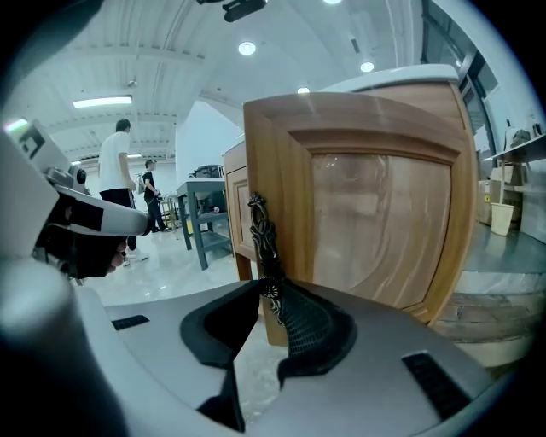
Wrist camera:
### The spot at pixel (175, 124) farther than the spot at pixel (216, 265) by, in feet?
4.1 ft

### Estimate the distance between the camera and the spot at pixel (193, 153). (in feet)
9.0 ft

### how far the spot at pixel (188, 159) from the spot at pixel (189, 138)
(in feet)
1.9 ft

